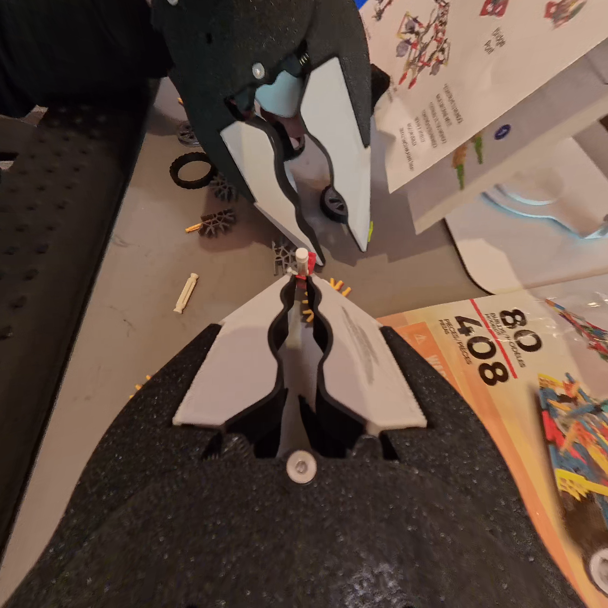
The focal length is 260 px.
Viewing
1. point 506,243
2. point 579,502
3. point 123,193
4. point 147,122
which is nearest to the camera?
point 579,502

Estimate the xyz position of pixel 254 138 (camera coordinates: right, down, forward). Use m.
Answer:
(-0.028, -0.092, 0.142)

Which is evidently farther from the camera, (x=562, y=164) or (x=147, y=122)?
(x=147, y=122)

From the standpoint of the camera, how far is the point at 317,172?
0.254m

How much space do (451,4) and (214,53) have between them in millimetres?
106

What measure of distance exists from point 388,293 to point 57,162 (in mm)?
311

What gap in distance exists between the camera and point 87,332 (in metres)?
0.185

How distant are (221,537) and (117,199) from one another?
0.285m

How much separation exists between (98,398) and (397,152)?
0.747 ft

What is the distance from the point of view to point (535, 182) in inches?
9.34

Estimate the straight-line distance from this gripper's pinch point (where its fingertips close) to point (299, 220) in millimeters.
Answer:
45

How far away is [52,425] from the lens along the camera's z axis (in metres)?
0.159

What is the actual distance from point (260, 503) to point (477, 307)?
198 millimetres

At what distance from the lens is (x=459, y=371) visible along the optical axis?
0.163 metres

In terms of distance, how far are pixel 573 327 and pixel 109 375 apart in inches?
12.76

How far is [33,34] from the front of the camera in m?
0.208

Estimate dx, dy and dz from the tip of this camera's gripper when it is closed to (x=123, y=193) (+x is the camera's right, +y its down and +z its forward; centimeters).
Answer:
(-17.3, -9.0, 9.0)

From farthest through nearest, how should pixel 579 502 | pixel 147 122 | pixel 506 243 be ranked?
pixel 147 122 → pixel 506 243 → pixel 579 502

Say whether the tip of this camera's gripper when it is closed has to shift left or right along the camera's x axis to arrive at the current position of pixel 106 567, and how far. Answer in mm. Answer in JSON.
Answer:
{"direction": "left", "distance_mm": 31}

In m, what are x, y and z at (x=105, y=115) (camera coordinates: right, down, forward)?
(-0.202, -0.192, 0.260)

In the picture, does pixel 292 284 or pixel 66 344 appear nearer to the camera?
pixel 292 284

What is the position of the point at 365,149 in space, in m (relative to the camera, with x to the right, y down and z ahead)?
(0.033, -0.084, 0.138)

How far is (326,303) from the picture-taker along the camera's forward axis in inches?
4.31

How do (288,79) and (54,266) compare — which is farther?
(54,266)

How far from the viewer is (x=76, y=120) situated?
255 mm

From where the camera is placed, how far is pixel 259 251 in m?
0.214

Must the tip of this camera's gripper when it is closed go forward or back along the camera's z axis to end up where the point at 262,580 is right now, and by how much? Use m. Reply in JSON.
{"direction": "back", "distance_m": 0.114}
